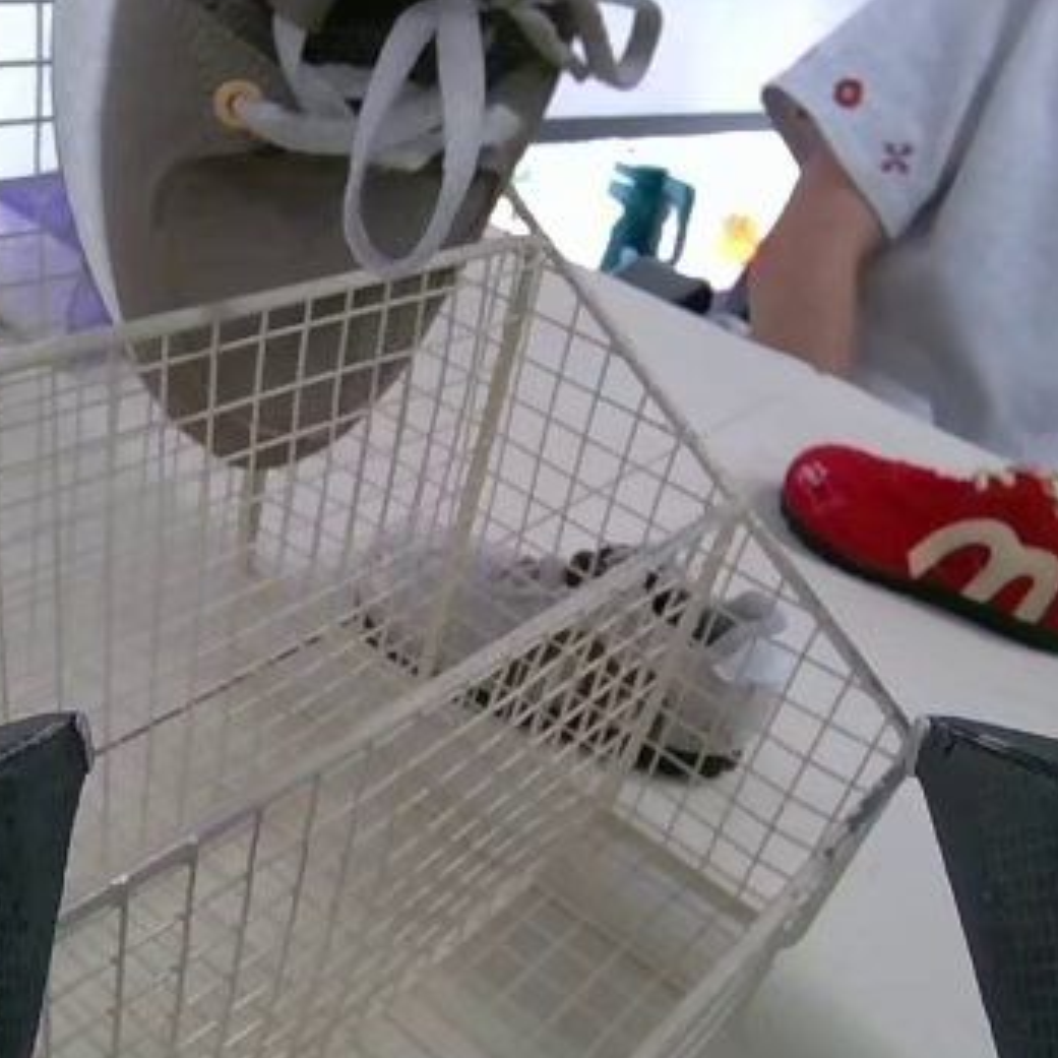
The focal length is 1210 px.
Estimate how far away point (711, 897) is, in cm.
37.9
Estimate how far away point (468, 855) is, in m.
0.354
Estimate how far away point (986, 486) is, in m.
0.547
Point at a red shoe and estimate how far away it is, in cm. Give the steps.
Pixel: (1041, 562)
Opposite edges: (932, 603), (985, 473)
Size in pixels = sqrt((985 - 932)^2 + (603 - 473)^2) = 140 px
True size: about 6.3 cm
Depth = focal length * true size / size in pixels = 1210 * 6.3 / 140 = 54.5 cm
